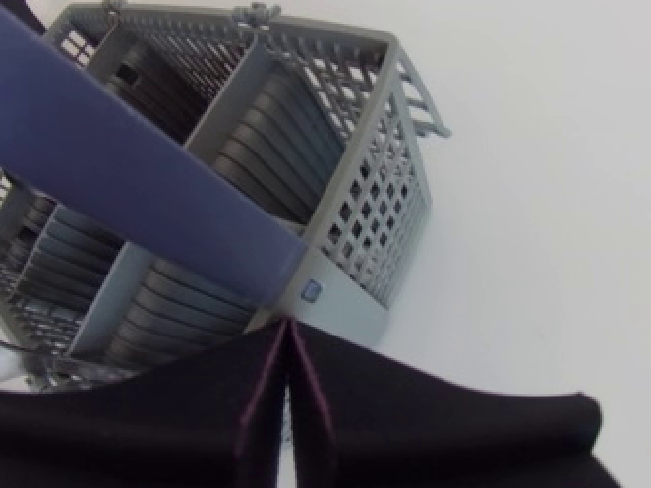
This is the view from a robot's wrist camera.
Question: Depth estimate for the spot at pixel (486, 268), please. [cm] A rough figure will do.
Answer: 20

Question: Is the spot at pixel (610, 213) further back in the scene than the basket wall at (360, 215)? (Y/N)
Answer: Y.

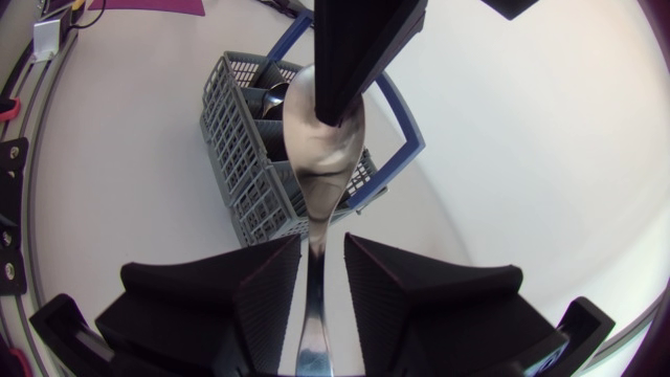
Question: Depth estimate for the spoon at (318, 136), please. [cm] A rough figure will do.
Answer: 11

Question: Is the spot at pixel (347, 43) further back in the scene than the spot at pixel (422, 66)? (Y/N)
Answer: N.

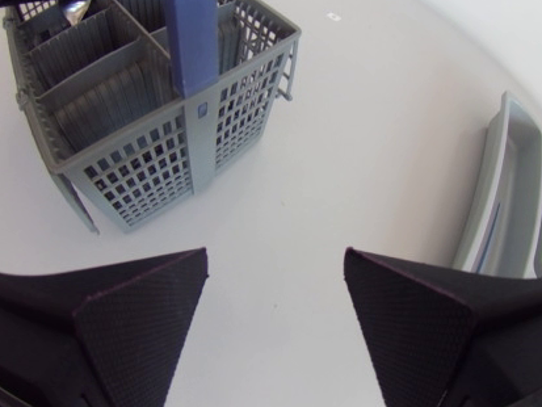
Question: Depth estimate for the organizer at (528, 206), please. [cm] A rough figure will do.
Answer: 25

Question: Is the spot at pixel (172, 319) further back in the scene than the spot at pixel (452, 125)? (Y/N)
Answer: N.

